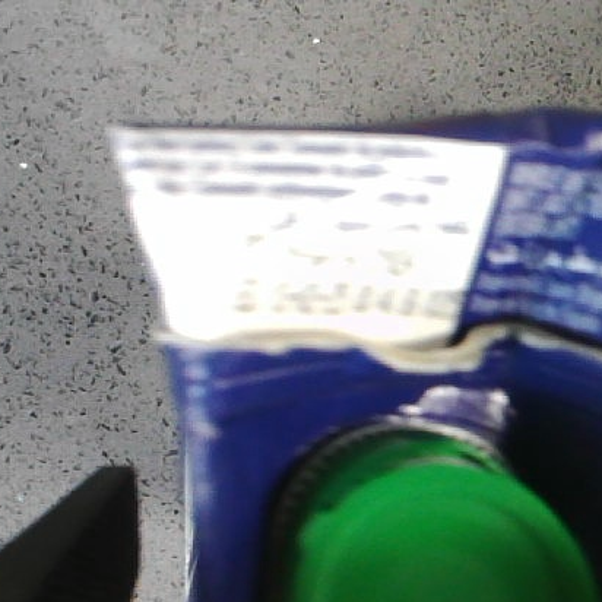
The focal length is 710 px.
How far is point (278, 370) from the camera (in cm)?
8.5
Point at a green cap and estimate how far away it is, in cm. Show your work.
Position in the image: (442, 585)
Edges: (294, 566), (588, 566)
Size in the image = 588 − 294 = 294 px
Real size ≈ 3.1 cm
Depth = focal length × real size / size in the image = 710 × 3.1 / 294 = 7.5 cm
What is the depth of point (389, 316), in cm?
8.9
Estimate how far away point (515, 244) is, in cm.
8.9
